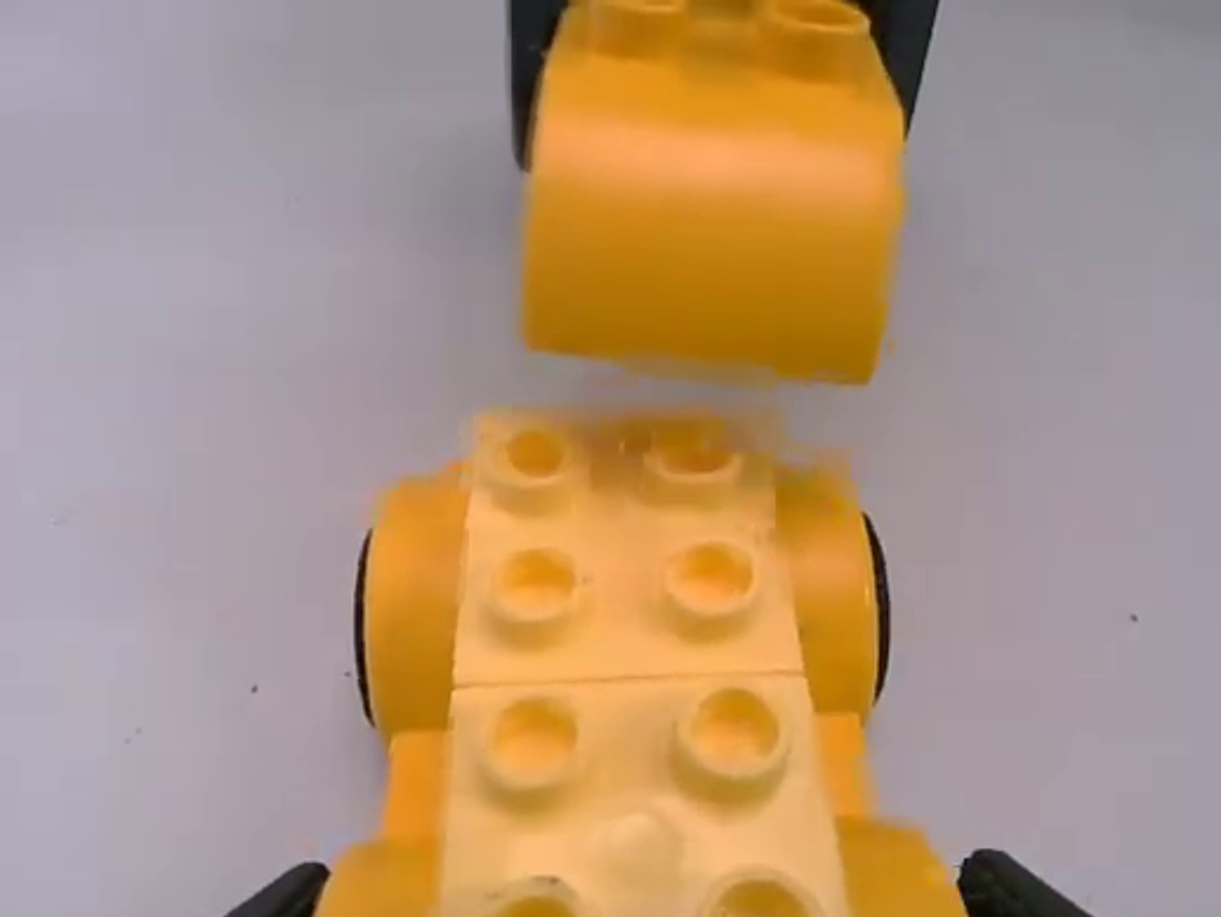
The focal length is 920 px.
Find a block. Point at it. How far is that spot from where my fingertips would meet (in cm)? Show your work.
Where the fingertips would meet: at (649, 908), depth ≈ 9.5 cm
Block: at (708, 236), depth ≈ 8.1 cm
Ahead = object depth - fingertip depth = 8.1 - 9.5 = -1.4 cm
Right of the fingertips ≈ 0.5 cm
Down from the fingertips ≈ -6.4 cm
Straight-line distance = √(ahead² + right² + down²) = √((-1.4)² + 0.5² + (-6.4)²) = 6.6 cm
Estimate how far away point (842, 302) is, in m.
0.083
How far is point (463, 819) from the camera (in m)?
0.077
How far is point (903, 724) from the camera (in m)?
0.126
